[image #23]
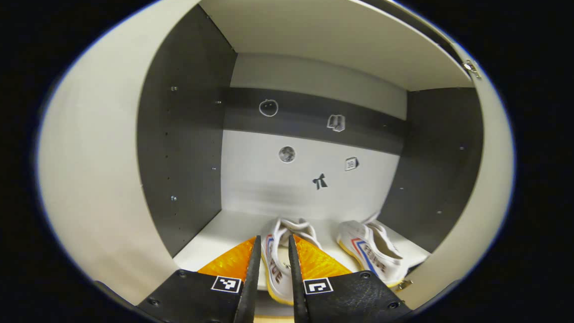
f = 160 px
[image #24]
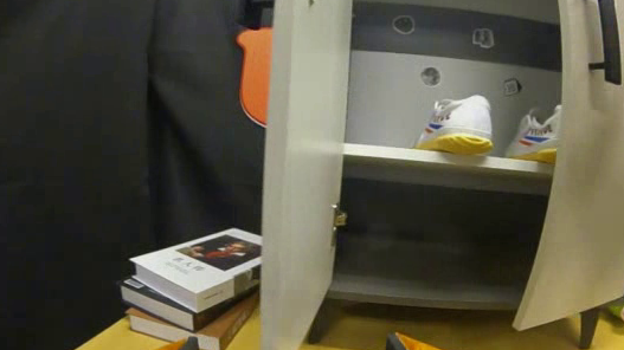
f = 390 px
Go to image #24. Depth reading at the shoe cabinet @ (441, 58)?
720 mm
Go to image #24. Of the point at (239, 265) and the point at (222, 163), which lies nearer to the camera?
the point at (239, 265)
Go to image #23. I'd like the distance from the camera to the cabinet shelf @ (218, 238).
278 mm
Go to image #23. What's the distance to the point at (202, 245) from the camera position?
237 mm
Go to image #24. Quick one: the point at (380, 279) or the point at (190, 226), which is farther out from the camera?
the point at (190, 226)
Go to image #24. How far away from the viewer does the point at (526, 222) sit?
709 mm
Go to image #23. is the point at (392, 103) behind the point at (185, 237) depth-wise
yep
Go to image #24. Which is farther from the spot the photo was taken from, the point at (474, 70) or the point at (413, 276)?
the point at (474, 70)
